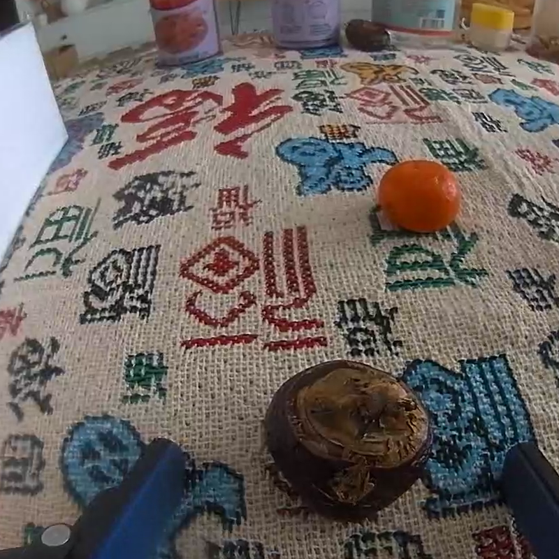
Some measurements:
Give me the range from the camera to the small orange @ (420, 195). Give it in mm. 160 mm
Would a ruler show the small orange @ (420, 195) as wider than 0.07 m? no
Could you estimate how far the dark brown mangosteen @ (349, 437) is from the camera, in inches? 3.7 in
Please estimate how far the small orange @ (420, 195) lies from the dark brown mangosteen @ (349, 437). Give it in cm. 10.4 cm
